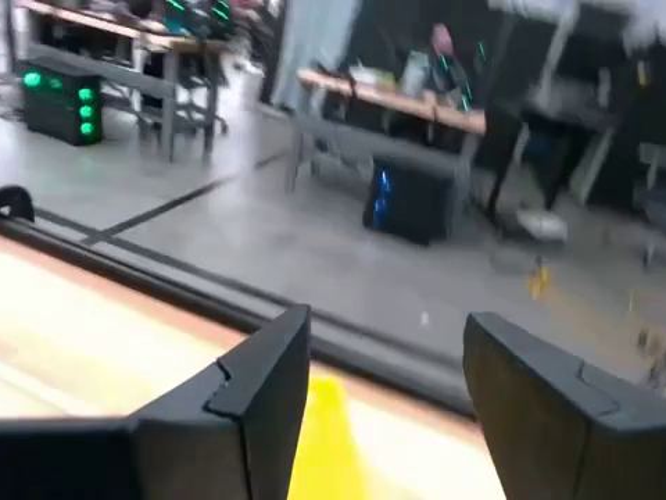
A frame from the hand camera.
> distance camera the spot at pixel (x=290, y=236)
259.4 cm or so.
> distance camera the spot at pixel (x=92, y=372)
40.0 cm or so.
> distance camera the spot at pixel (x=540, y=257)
306.0 cm or so.
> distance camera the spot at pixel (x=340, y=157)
324.9 cm or so.
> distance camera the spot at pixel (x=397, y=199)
269.3 cm or so.
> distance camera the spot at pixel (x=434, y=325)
206.9 cm or so.
